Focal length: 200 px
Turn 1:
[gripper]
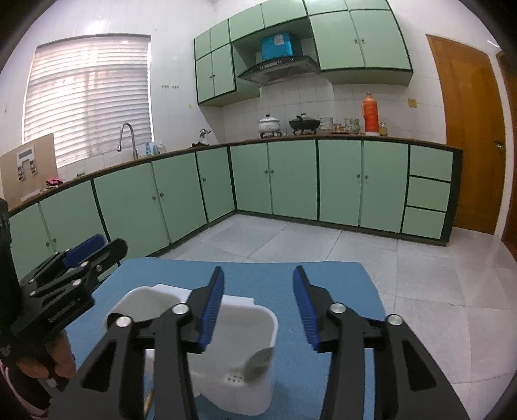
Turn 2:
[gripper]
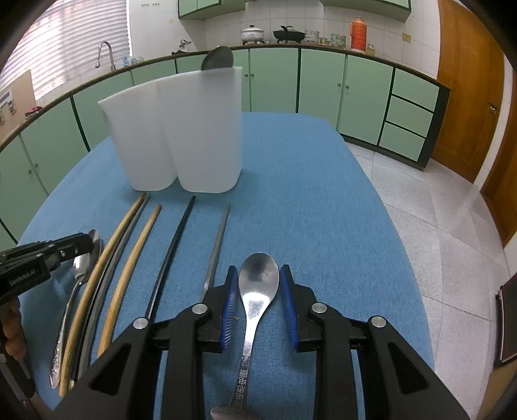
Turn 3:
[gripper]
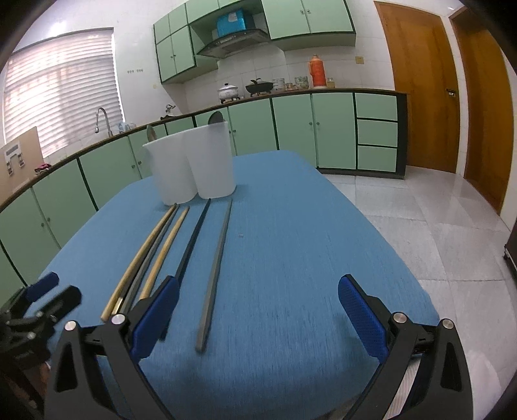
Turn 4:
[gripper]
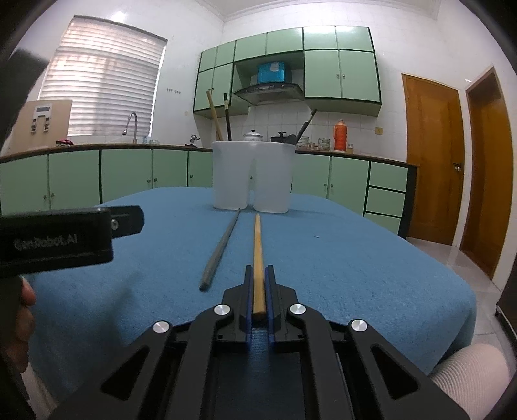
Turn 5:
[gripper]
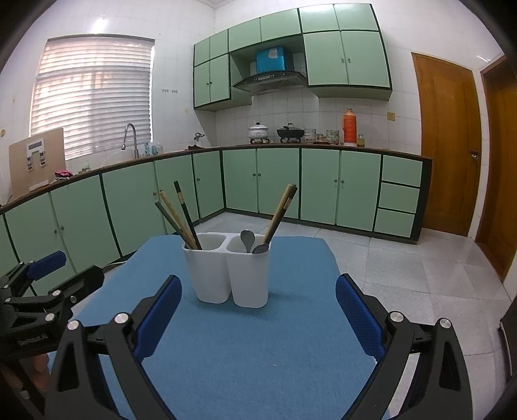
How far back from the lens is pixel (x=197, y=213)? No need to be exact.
2.0 meters
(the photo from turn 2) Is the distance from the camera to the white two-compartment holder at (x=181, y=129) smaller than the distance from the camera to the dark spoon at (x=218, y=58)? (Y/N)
N
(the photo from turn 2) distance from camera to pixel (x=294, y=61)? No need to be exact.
1.2 meters
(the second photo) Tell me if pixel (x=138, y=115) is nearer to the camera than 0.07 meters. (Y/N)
N
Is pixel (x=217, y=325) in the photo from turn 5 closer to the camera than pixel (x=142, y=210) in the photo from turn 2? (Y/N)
N
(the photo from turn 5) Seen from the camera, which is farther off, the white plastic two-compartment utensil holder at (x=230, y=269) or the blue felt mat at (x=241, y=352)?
the white plastic two-compartment utensil holder
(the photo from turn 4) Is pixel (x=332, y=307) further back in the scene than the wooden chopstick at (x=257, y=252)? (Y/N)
N
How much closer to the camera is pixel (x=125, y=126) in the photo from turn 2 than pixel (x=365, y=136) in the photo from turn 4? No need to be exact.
1.8 meters
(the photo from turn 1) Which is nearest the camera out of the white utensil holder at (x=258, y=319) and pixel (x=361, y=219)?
the white utensil holder at (x=258, y=319)
